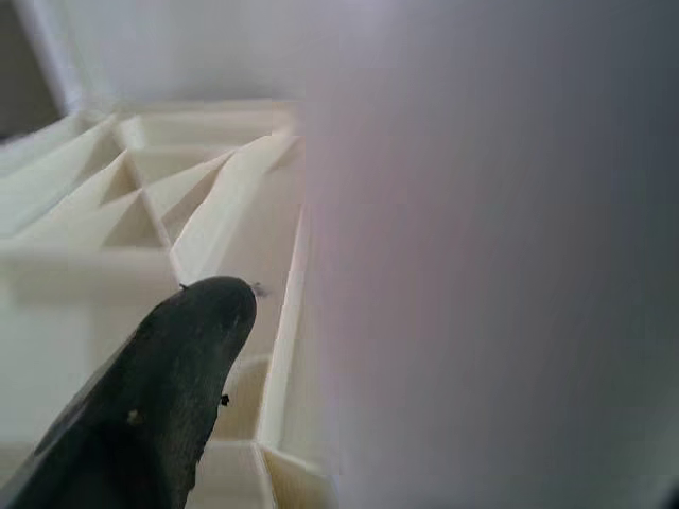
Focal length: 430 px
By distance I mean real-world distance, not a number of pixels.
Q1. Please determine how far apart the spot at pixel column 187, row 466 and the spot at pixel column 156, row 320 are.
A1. ~2.4 centimetres

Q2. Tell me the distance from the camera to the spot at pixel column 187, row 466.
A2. ~6.5 centimetres

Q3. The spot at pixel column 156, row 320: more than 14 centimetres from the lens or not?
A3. no

